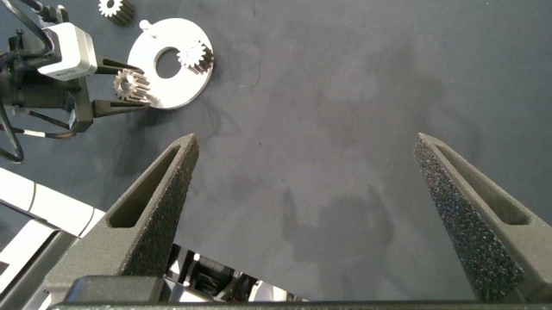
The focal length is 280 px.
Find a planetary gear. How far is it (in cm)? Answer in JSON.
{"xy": [131, 84], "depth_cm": 38.2}
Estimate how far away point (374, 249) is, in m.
0.334
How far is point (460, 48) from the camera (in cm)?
33.9
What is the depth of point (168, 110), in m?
0.410
